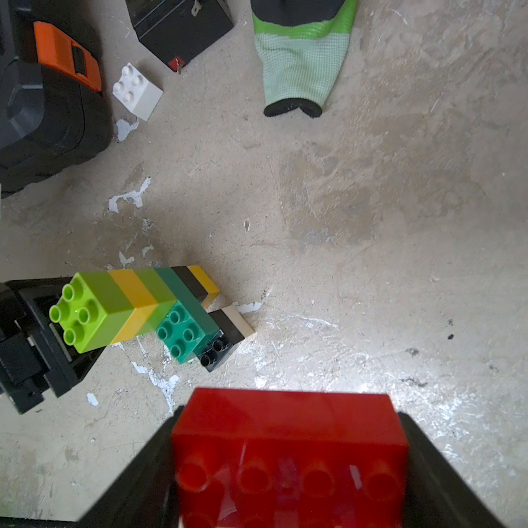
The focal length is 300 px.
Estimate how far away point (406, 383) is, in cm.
22.1
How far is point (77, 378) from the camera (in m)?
0.20
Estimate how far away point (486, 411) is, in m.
0.20
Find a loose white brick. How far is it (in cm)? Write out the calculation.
Location: (137, 92)
Opposite edges: (124, 106), (147, 79)
Size in the image = √((147 − 124)² + (106 − 79)²) = 35 px
True size ≈ 3.3 cm
Depth = focal length × true size / size in the image = 300 × 3.3 / 35 = 28.3 cm
